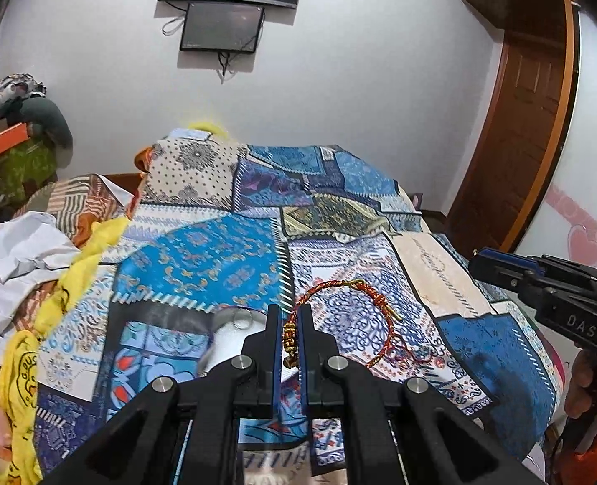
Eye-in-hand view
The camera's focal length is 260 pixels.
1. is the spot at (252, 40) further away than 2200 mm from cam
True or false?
False.
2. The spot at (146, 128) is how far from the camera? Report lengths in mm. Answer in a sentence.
The spot at (146, 128) sits about 1167 mm away.
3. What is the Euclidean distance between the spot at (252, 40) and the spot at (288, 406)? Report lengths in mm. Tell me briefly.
1432 mm or so.
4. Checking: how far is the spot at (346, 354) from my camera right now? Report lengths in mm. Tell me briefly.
216 mm from the camera.
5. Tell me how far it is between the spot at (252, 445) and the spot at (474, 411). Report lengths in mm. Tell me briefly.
Just about 192 mm.
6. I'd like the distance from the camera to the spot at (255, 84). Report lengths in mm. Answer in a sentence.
That's 1210 mm.
